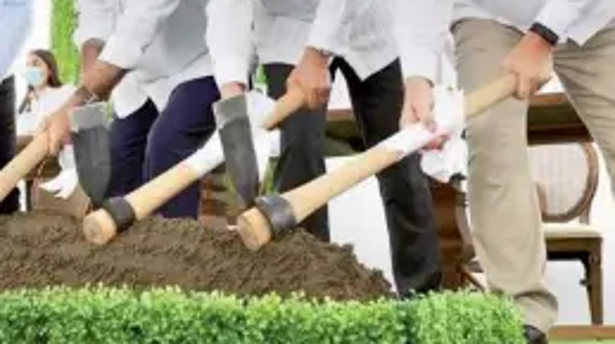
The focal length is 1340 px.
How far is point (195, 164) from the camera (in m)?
2.188
